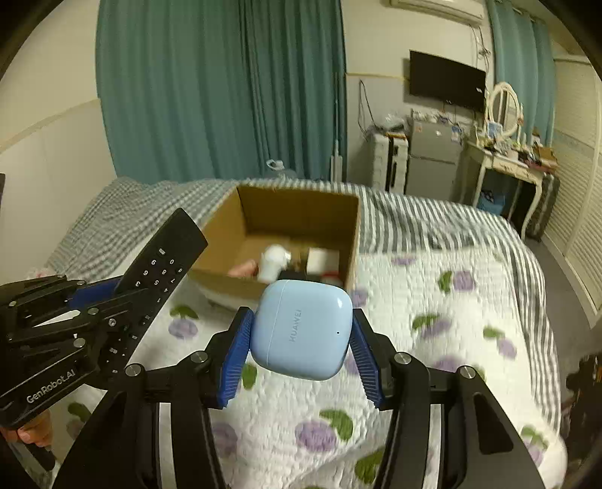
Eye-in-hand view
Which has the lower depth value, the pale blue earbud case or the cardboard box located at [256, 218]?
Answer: The pale blue earbud case.
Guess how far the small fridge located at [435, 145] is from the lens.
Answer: 140.1 centimetres.
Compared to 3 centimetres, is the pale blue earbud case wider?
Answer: Yes.
